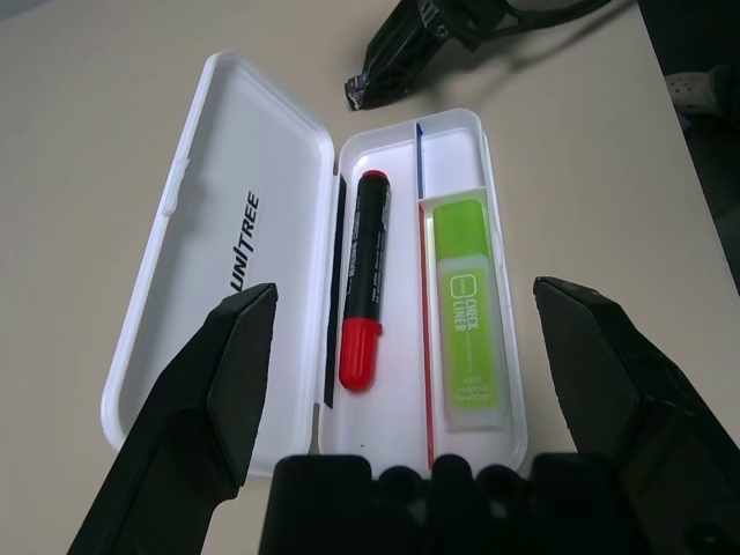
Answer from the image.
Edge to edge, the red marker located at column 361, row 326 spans 1.6 cm.
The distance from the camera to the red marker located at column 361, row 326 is 21.0 cm.
